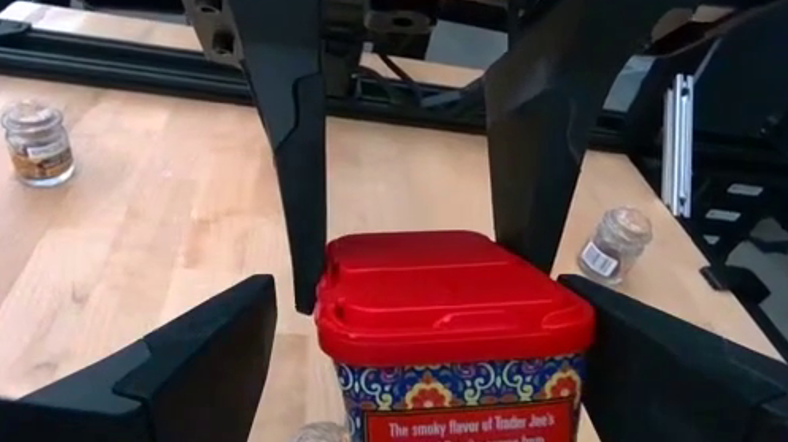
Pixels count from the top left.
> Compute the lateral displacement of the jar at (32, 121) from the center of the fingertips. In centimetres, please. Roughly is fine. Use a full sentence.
In the left-right direction, the jar at (32, 121) is displaced from the claw by 25 cm left.
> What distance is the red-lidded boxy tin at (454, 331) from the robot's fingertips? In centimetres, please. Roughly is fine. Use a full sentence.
The red-lidded boxy tin at (454, 331) is located 3 cm from the end effector's fingertips.
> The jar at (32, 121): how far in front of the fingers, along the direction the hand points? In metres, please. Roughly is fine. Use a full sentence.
The fingertips would draw even with the jar at (32, 121) after a forward move of 0.27 m.
